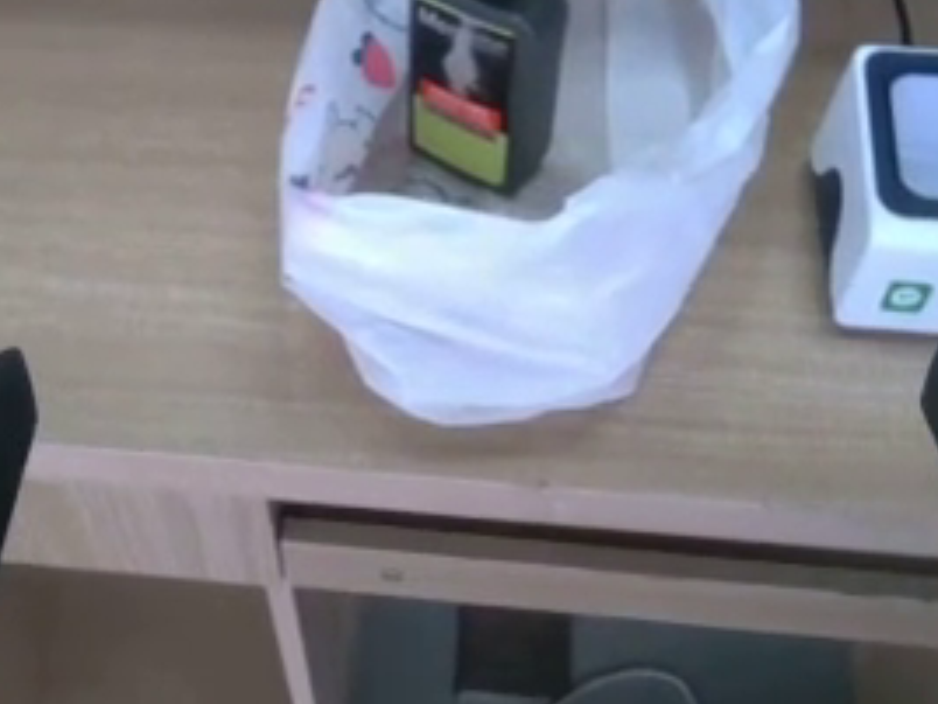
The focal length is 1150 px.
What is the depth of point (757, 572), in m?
0.53
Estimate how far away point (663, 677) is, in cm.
113.4
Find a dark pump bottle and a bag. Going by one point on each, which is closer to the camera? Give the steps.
Dark pump bottle: pixel (488, 22), depth ≈ 46.4 cm
Bag: pixel (495, 302), depth ≈ 41.4 cm
Depths: 41.4 < 46.4
Closer to the camera: bag
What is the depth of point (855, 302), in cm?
47.8
